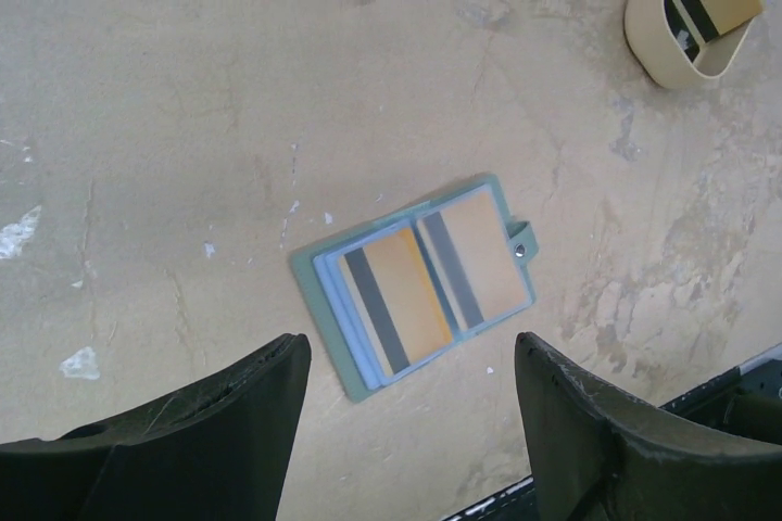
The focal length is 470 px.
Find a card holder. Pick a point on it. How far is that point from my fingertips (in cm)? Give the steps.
Where the fingertips would meet: at (410, 344), depth ≈ 14.8 cm
Card holder: at (423, 281), depth ≈ 31.3 cm
Ahead = object depth - fingertip depth = 31.3 - 14.8 = 16.5 cm
Right of the fingertips ≈ 0.0 cm
Down from the fingertips ≈ -1.4 cm
Distance = sqrt(ahead^2 + right^2 + down^2) = sqrt(16.5^2 + 0.0^2 + (-1.4)^2) = 16.6 cm
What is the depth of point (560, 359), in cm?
11.5
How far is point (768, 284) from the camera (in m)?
0.519
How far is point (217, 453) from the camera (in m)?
0.084
